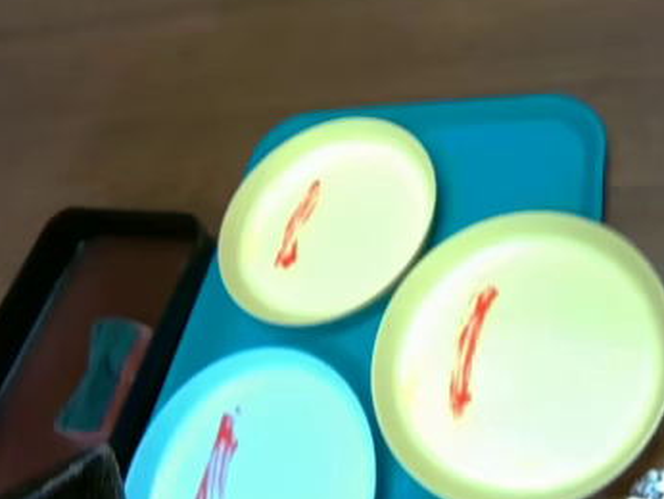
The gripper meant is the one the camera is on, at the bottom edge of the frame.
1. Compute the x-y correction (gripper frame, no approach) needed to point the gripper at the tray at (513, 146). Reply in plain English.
Go 7.3 centimetres right and 5.6 centimetres down.
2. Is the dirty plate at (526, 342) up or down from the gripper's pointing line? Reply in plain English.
Move the gripper down.
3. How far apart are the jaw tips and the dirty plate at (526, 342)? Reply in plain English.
About 31.3 centimetres from the dirty plate at (526, 342).
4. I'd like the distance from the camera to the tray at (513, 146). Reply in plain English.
Estimated at 48.7 centimetres.
